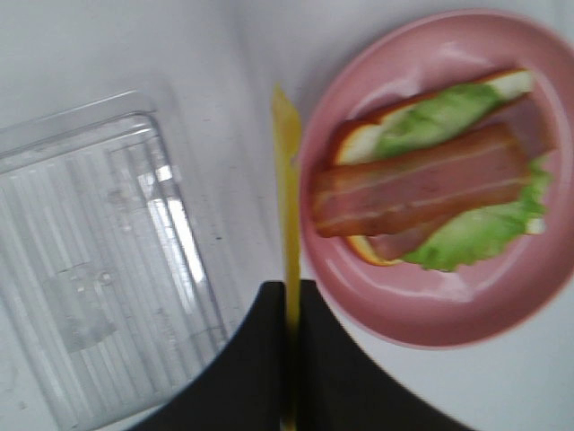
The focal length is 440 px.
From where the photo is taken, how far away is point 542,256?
30.6cm

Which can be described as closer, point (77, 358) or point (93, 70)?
point (93, 70)

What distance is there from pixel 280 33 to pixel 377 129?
3.25 inches

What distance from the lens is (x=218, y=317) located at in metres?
0.29

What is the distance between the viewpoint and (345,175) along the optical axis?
0.26m

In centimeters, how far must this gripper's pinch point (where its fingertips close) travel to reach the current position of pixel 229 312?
18.1

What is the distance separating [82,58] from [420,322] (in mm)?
266

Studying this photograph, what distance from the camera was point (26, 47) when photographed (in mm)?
251

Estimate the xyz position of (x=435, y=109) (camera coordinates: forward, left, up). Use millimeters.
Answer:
(261, -88, 51)

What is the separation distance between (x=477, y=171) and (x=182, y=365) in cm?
22.3

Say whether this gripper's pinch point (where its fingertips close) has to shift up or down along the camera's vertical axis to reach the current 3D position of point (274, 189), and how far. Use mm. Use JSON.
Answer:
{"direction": "up", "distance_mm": 35}

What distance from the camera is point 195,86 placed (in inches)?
10.52

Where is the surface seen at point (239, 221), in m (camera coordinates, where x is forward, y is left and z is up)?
(0.285, 0.030, -0.017)

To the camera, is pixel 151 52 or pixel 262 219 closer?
pixel 151 52

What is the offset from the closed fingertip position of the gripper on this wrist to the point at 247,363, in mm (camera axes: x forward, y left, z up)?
(-42, 7, 2)

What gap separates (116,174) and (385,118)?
0.540ft

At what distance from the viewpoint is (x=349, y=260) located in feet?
0.94

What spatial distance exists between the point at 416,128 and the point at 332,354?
0.20 meters

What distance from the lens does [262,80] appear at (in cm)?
27.2

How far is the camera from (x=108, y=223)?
272 millimetres

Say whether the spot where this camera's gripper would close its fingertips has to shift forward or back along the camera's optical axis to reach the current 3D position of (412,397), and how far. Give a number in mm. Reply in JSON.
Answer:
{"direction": "back", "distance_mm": 53}

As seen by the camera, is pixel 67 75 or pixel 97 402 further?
pixel 97 402

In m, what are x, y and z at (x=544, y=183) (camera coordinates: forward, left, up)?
(0.282, -0.164, 0.008)

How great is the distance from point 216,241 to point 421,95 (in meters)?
0.16

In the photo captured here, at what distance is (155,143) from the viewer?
10.57 inches
